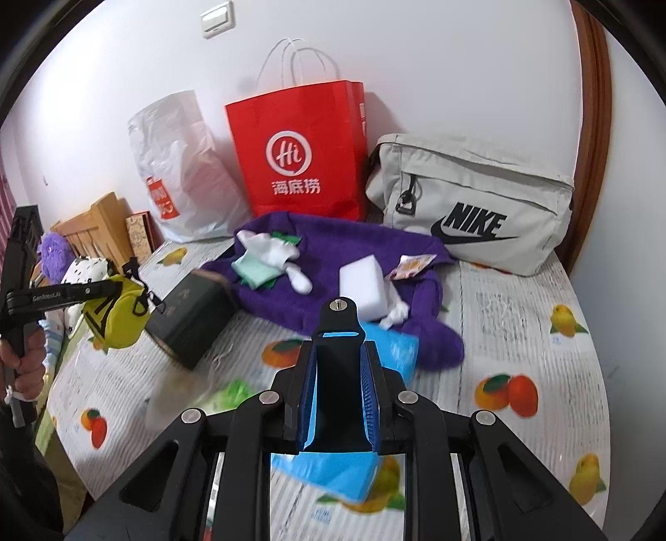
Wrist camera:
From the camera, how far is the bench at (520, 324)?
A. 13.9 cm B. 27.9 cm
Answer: B
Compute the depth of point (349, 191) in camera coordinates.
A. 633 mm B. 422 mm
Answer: B
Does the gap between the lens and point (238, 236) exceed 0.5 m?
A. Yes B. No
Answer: B
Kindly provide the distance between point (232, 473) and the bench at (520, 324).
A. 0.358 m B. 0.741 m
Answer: A
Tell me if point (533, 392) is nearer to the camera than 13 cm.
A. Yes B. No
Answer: B
